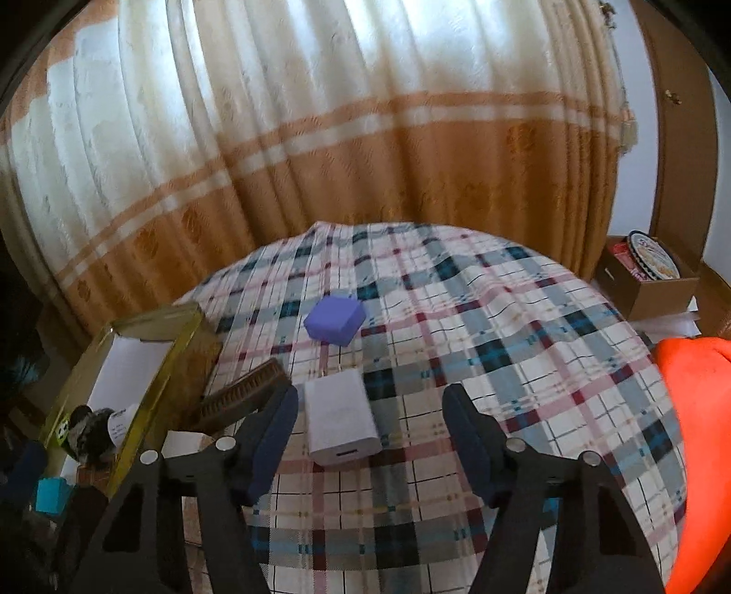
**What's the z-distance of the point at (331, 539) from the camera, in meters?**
I'd estimate 0.112 m.

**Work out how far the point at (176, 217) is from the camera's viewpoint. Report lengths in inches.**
18.7 in or so.

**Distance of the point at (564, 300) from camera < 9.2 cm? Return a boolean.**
false

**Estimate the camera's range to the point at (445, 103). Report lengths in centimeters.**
About 43.8 cm from the camera.

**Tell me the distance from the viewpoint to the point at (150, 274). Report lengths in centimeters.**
Around 56.9 cm.

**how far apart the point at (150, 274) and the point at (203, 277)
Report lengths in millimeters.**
They're about 189 mm apart.

